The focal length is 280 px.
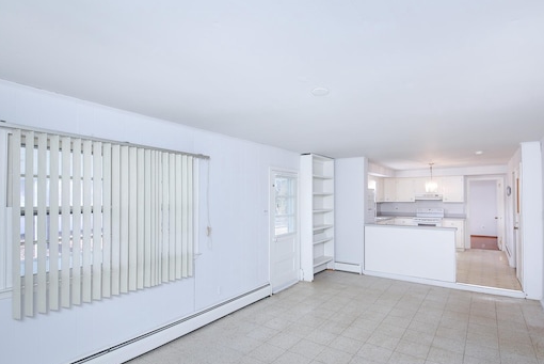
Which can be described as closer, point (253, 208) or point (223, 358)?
point (223, 358)

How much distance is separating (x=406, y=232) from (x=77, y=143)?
5207 mm

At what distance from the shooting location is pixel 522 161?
418 cm

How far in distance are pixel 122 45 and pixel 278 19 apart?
3.08 feet

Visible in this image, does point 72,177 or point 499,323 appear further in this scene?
point 499,323

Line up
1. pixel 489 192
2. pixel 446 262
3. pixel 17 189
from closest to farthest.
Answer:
pixel 17 189
pixel 446 262
pixel 489 192

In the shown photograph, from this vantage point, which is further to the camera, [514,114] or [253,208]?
[253,208]

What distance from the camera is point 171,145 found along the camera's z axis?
3.36 m

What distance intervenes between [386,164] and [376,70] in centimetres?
606

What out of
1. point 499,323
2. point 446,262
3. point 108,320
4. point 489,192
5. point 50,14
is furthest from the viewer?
point 489,192

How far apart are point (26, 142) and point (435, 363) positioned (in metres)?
3.97

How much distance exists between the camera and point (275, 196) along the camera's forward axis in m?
4.87

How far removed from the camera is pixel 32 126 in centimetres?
237

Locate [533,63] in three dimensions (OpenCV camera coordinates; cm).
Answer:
(171, -77, 178)

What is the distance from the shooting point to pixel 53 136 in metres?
2.44

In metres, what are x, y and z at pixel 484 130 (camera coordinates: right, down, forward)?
(2.75, -0.65, 3.53)

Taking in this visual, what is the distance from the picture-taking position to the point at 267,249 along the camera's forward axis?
15.2ft

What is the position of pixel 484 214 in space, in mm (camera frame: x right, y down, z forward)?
(8024, 1221, 10111)

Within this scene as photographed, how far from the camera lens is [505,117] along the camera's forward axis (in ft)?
9.71

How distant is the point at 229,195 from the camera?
402cm

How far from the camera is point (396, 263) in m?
5.32

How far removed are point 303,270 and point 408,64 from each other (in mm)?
4336

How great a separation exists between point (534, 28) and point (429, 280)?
460 centimetres
